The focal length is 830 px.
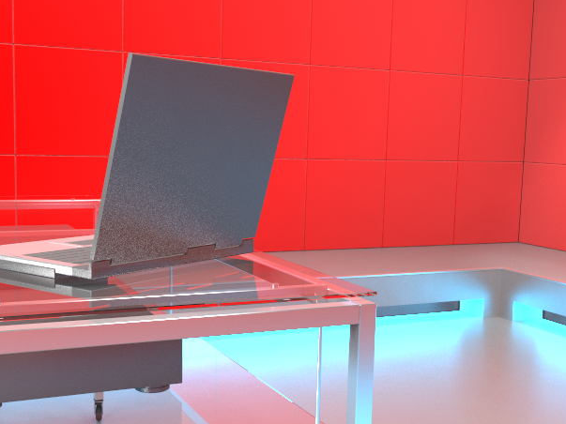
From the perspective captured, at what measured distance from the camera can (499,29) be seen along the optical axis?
4.96 m

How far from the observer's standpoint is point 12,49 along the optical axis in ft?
12.5

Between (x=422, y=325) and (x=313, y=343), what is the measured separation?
0.67 metres

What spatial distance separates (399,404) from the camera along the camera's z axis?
2.75m

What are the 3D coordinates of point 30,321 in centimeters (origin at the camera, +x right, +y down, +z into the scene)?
(-41, 18, 135)

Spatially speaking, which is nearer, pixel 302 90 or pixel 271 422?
pixel 271 422

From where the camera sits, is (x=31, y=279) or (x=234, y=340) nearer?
(x=31, y=279)

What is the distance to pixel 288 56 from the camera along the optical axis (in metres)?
4.40

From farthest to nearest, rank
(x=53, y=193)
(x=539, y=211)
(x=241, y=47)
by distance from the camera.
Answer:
(x=539, y=211) > (x=241, y=47) > (x=53, y=193)

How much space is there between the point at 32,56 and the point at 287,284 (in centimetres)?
311

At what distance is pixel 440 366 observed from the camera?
3.22m

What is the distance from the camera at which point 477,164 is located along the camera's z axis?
196 inches

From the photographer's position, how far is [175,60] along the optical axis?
1047mm

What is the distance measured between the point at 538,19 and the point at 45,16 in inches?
113

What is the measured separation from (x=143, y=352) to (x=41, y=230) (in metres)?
0.45

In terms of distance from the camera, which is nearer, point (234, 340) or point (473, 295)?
point (234, 340)

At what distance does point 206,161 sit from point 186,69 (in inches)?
5.8

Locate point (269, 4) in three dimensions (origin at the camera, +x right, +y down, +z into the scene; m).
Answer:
(-0.07, -1.07, 4.33)

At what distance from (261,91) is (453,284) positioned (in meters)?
2.98

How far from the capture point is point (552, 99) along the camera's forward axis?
4.91 m

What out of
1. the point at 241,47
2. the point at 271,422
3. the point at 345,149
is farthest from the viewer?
the point at 345,149

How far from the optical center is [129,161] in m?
1.04

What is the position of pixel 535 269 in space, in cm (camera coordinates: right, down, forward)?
(125, 29, 410)
